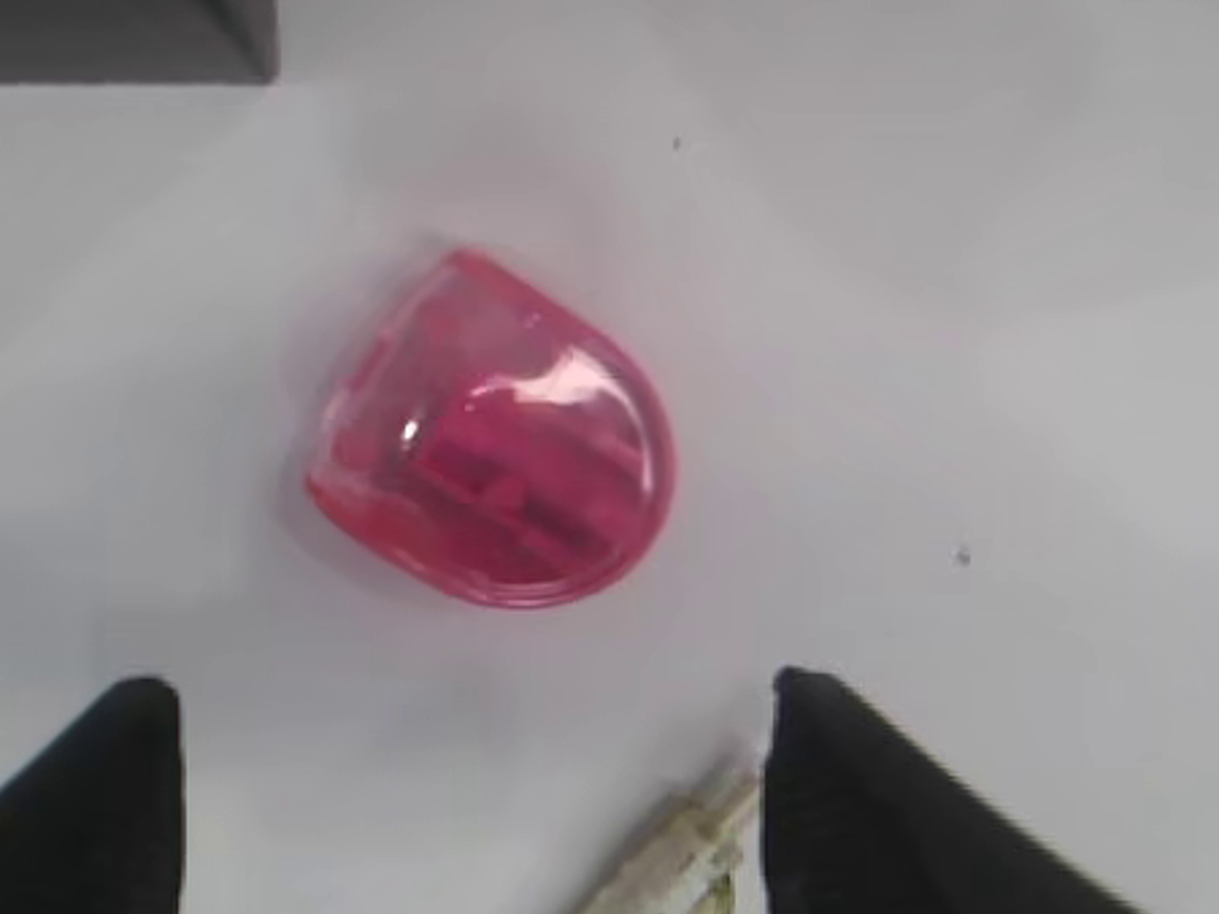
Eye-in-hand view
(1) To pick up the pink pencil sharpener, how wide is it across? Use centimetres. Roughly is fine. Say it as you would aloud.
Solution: Four centimetres
